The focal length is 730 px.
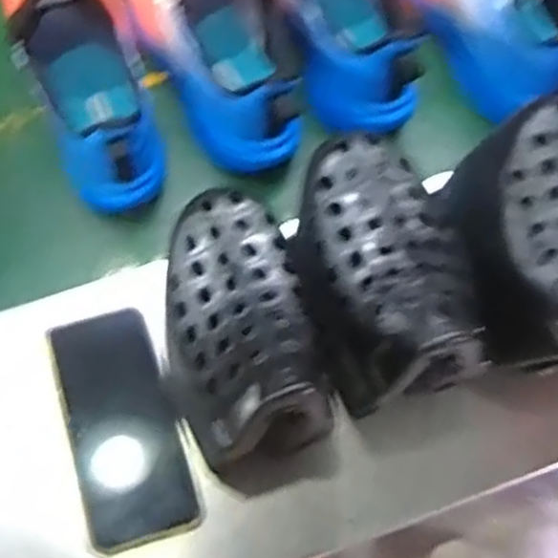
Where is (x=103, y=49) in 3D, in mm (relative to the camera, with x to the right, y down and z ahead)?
(-142, -186, 585)

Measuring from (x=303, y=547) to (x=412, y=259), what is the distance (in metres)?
0.249

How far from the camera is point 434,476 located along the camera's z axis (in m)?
0.519

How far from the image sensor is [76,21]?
0.570 meters

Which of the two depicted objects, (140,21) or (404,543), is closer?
(140,21)

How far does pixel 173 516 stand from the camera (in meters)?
0.486

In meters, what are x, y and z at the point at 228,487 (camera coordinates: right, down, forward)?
(-0.035, 0.144, 0.500)

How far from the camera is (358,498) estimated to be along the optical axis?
51.6 cm

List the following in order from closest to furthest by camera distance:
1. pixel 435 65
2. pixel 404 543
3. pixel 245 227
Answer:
1. pixel 245 227
2. pixel 435 65
3. pixel 404 543

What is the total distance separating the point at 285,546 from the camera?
1.700ft

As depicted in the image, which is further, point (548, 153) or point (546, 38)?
point (546, 38)

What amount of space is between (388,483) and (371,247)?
0.208 m

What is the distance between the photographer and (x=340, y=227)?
39.0cm

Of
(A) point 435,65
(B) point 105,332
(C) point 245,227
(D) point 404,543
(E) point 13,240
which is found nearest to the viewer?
(C) point 245,227

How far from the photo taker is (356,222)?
388 mm

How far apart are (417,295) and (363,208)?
0.055 metres

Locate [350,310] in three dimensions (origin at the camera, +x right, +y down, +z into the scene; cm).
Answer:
(3.7, 1.6, 38.1)

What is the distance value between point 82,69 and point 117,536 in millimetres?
362

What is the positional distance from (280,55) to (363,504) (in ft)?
1.158

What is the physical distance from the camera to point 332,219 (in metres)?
0.393

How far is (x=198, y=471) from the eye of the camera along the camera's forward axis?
0.494 meters

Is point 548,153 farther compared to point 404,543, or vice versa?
point 404,543

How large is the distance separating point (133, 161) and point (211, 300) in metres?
0.188
